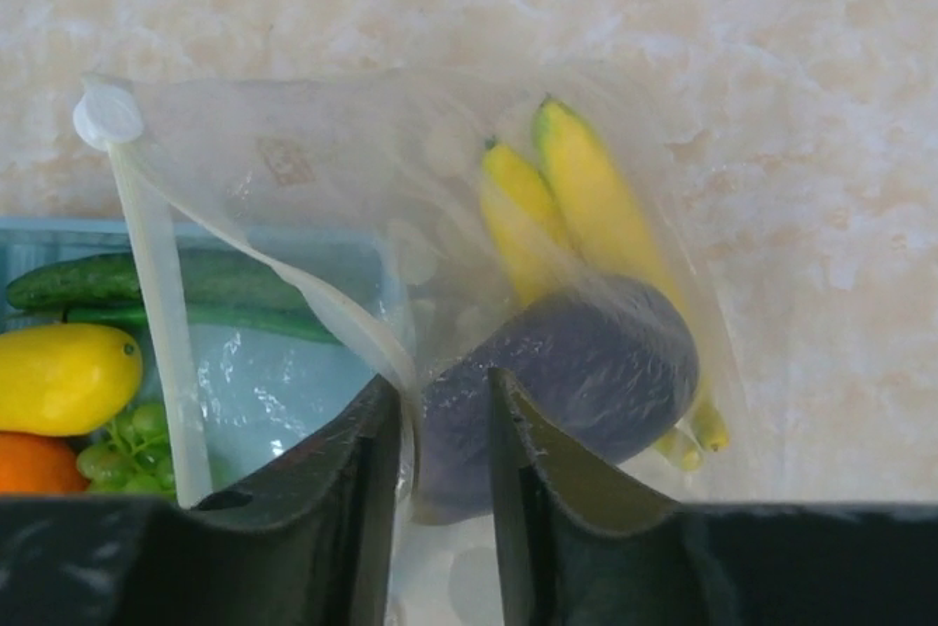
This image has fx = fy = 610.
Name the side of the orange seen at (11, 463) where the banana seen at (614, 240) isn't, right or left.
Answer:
left
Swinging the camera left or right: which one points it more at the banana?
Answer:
right
